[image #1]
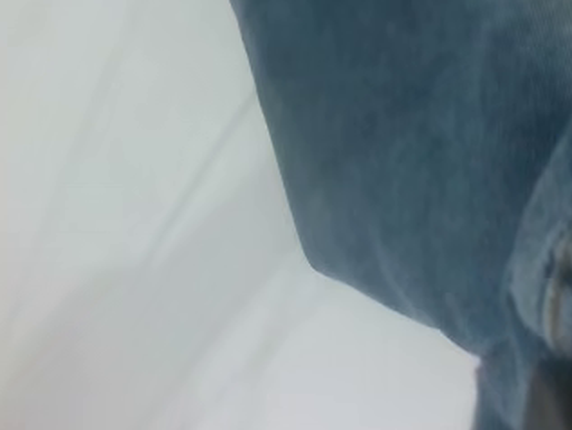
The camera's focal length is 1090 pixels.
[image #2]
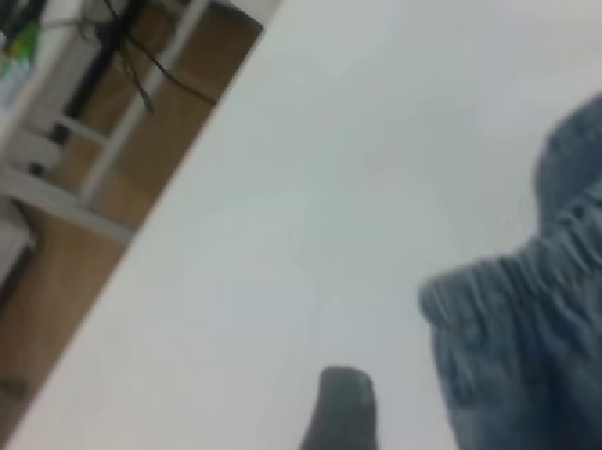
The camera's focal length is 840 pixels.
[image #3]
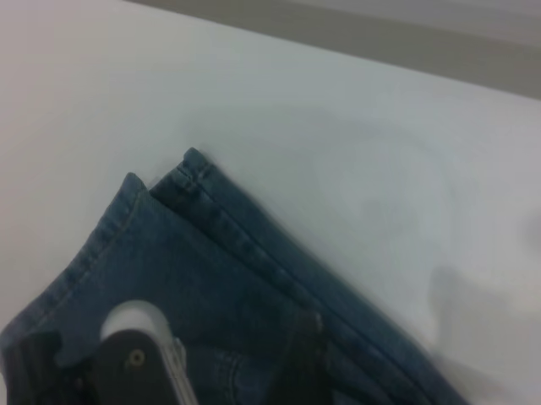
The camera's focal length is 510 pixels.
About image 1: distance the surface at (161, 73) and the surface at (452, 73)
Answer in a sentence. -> The actual distance between the surface at (161, 73) and the surface at (452, 73) is close to 18.0 centimeters.
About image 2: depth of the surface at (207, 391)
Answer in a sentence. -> The range from the camera to the surface at (207, 391) is 48.8 centimeters.
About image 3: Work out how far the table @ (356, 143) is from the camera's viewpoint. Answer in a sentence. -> In camera coordinates, the table @ (356, 143) has a depth of 34.1 centimeters.
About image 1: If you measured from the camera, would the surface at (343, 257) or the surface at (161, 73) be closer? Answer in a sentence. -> Between the surface at (343, 257) and the surface at (161, 73), the one that comes first in depth is the surface at (343, 257).
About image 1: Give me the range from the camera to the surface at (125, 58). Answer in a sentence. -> The surface at (125, 58) is at a depth of 48.9 centimeters.
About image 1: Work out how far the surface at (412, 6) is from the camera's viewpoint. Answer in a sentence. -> The surface at (412, 6) has a depth from the camera of 33.8 centimeters.
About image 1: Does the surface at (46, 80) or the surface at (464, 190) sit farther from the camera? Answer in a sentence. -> Comparing the surface at (464, 190) and the surface at (46, 80), the more distant object is the surface at (46, 80).
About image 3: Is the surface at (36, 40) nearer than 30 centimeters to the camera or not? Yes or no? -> No.
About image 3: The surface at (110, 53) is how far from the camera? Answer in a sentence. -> In camera coordinates, the surface at (110, 53) has a depth of 43.0 centimeters.
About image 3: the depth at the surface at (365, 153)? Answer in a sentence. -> The depth at the surface at (365, 153) is 33.7 centimeters.
